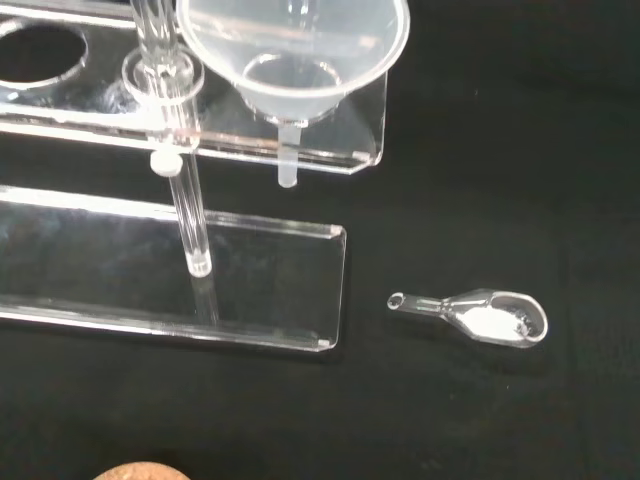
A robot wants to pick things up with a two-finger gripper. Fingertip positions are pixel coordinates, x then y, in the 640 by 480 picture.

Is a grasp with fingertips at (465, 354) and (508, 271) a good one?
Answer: Yes

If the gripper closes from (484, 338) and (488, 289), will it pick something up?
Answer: Yes

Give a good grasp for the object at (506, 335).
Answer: [[481, 340], [488, 286]]

